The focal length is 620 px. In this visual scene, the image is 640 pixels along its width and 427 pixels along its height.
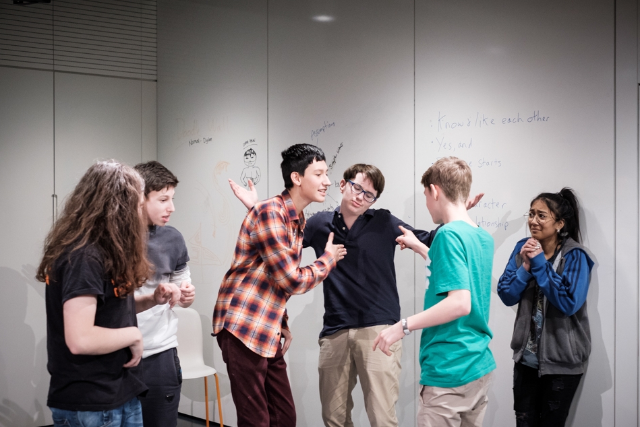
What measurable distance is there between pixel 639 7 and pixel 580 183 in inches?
34.9

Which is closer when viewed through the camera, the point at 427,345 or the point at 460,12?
the point at 427,345

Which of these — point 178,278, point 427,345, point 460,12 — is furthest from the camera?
point 460,12

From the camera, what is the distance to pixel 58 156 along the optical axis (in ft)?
15.5

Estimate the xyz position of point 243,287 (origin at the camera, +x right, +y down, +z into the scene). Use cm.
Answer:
(-31, 30, 251)

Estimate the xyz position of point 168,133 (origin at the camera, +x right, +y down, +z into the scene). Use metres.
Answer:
(-1.25, -0.66, 5.07)

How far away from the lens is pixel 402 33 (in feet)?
12.2

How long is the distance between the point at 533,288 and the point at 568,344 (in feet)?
0.99

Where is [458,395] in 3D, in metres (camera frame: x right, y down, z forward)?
(0.49, 0.64, 2.17)

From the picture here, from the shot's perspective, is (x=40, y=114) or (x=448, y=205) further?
(x=40, y=114)

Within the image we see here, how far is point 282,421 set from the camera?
2.65 m

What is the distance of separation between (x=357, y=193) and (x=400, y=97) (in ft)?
2.77

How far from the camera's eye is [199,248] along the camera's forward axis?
4811 millimetres

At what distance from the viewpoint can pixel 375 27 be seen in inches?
150

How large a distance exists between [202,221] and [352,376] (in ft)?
6.84

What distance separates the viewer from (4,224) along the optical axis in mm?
4504

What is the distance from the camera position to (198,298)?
4.78m

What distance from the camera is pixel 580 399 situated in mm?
3116

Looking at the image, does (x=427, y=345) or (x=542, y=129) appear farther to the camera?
(x=542, y=129)

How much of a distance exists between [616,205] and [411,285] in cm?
122

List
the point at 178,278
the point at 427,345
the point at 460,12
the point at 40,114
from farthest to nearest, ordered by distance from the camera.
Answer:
the point at 40,114 → the point at 460,12 → the point at 178,278 → the point at 427,345

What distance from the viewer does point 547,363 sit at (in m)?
2.89

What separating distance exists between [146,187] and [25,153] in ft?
8.01
